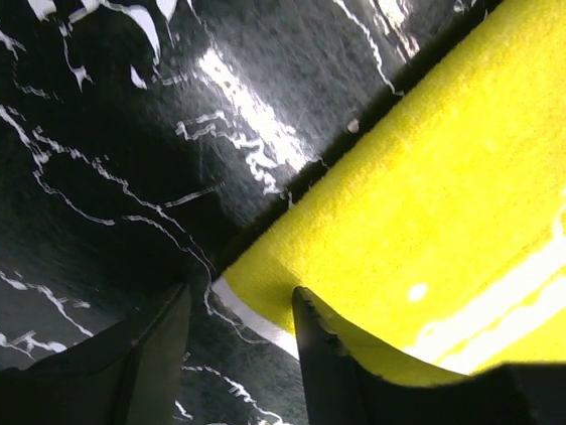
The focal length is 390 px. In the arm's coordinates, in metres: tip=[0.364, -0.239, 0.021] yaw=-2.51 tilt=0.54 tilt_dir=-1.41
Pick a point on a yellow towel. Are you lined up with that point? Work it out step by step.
Yellow towel: pixel (430, 237)
Going straight down, the gripper lands at: (239, 295)
Error right in the image ≈ 0.079 m
Error up in the image ≈ 0.018 m
Image right, in the arm's axes = (cos(yaw), sin(yaw)) = (cos(-2.51), sin(-2.51)) = (-0.807, -0.590)
Image up, in the arm's axes = (-sin(yaw), cos(yaw)) = (0.590, -0.807)
Move = error right × image right + error up × image up = 0.079 × (-0.807, -0.590) + 0.018 × (0.590, -0.807) = (-0.053, -0.061) m
Goal = tip + move = (0.364, -0.239) + (-0.053, -0.061) = (0.311, -0.300) m
Distance to move = √((-0.053)² + (-0.061)²) = 0.081 m
Lined up (within 0.02 m)? 0.081 ≥ 0.02, so no
